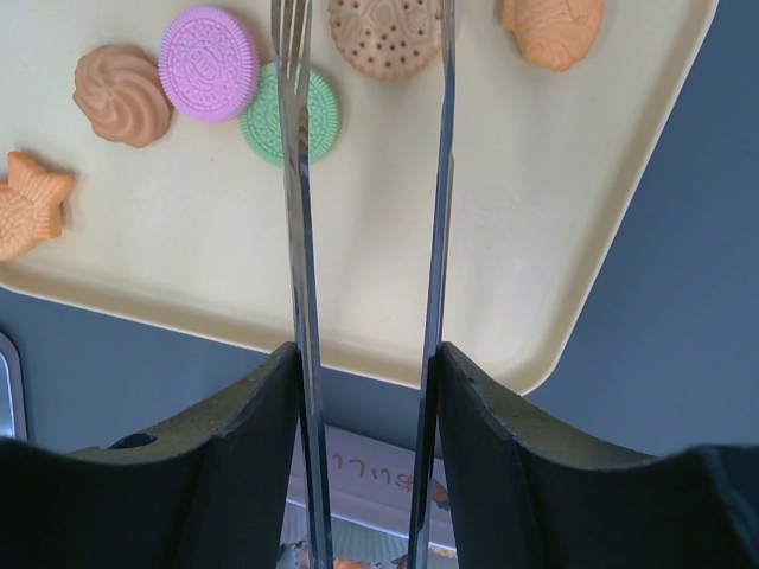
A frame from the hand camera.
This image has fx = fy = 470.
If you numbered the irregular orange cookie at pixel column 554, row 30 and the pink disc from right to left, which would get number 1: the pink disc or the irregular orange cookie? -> The irregular orange cookie.
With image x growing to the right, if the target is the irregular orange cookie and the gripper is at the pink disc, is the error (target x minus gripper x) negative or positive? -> Positive.
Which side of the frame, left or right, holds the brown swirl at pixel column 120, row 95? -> Left.
